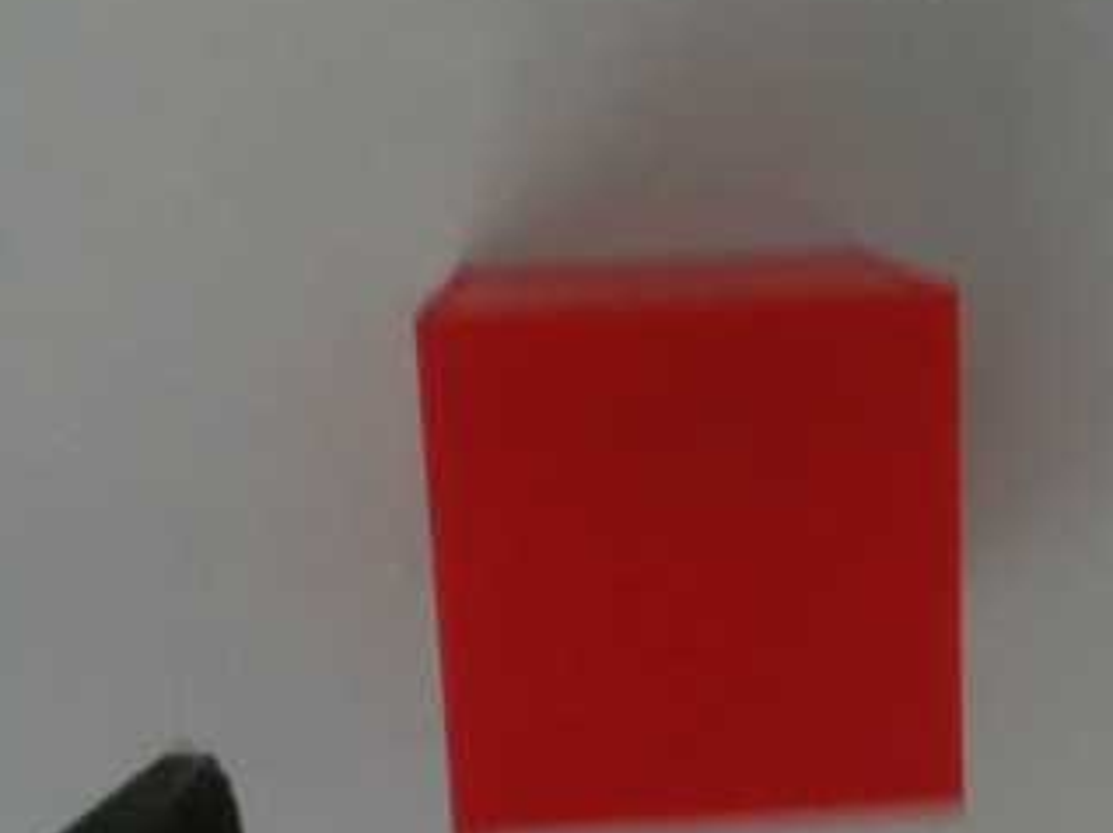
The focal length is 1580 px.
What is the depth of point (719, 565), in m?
0.144
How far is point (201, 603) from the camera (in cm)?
19.5
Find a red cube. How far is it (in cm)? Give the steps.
Pixel: (691, 411)
Opposite edges: (437, 558), (957, 520)
Span in pixels = √((957 − 437)² + (558 − 520)²) = 521 px
Real span ≈ 4.8 cm
Depth = focal length × real span / span in pixels = 1580 × 4.8 / 521 = 14.6 cm
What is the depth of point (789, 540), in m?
0.144
